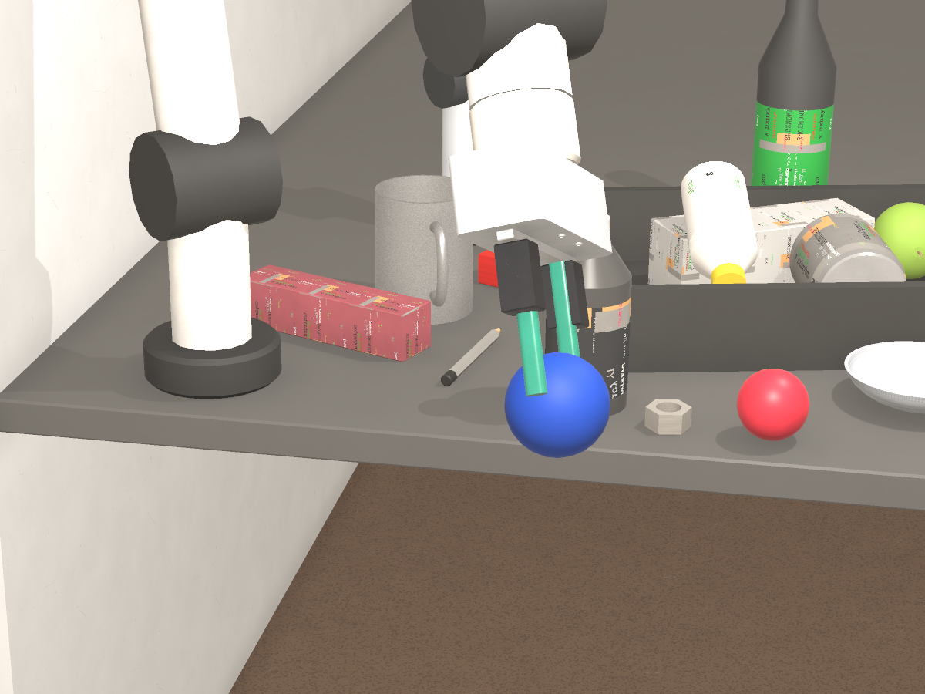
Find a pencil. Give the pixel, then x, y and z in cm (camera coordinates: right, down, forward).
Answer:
(470, 357), at (0.7, 0.9, 170.8)

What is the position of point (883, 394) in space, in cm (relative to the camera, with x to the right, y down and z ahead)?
(33.8, 3.8, 159.9)

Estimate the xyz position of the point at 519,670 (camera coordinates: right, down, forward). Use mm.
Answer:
(70, 399, 2460)

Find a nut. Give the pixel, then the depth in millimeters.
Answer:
[668,416], 1574 millimeters

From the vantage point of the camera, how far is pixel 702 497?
2923mm

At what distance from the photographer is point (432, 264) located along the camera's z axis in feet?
5.856

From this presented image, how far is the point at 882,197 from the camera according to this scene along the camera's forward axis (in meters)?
1.959

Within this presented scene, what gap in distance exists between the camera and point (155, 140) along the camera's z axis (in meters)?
1.580

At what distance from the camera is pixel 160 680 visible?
7.006 ft

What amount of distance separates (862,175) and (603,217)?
1.018 m

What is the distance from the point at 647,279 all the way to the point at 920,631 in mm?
875

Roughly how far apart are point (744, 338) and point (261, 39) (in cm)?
87.2

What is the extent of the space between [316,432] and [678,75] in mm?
1268

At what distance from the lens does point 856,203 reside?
1960 millimetres

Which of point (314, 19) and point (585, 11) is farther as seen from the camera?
point (314, 19)

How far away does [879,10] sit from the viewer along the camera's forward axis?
3122 millimetres

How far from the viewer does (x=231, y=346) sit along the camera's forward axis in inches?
65.01

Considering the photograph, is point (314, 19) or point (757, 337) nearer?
point (757, 337)

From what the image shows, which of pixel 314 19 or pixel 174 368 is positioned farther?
pixel 314 19
